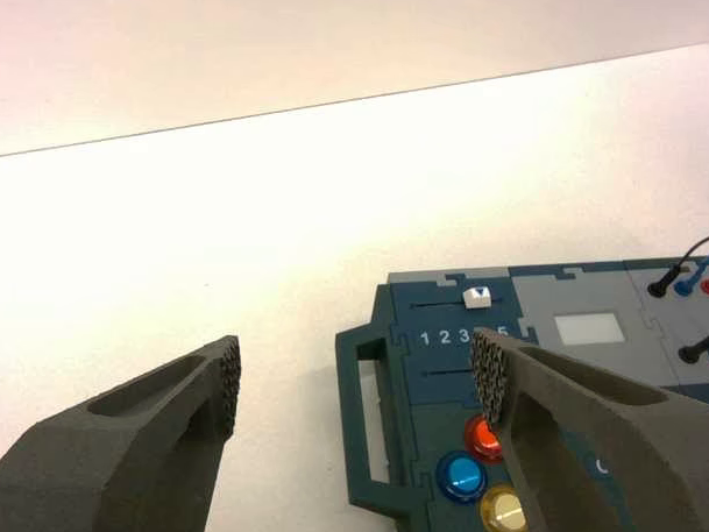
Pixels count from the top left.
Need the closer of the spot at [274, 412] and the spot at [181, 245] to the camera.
The spot at [274, 412].

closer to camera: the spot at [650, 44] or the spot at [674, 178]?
The spot at [674, 178].

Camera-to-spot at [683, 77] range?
Approximately 72.1 cm.

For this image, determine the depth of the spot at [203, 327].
Approximately 46.5 cm.

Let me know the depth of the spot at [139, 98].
Approximately 56.1 cm.

